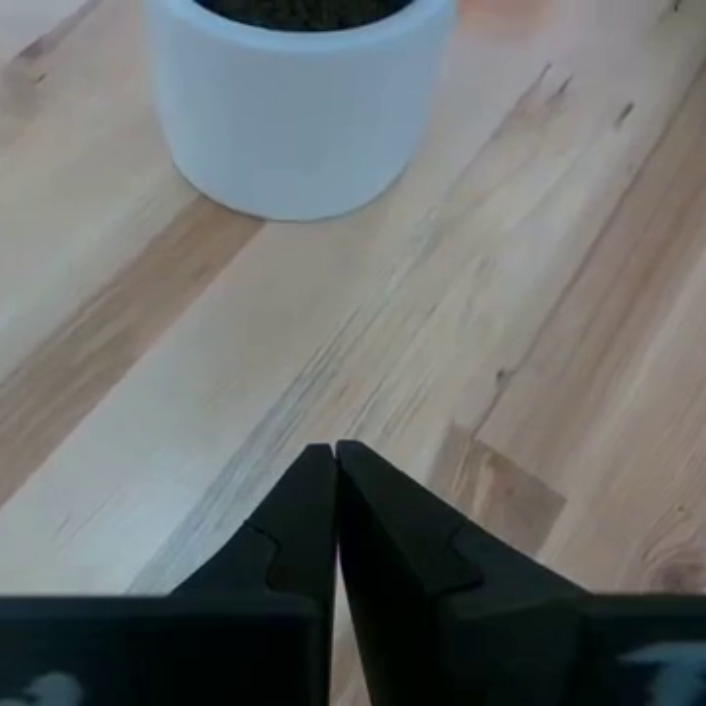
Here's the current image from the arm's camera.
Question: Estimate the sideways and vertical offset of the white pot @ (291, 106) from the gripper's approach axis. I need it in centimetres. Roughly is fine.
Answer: left: 1 cm, up: 6 cm

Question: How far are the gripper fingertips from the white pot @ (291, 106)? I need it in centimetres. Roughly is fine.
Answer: 11 cm

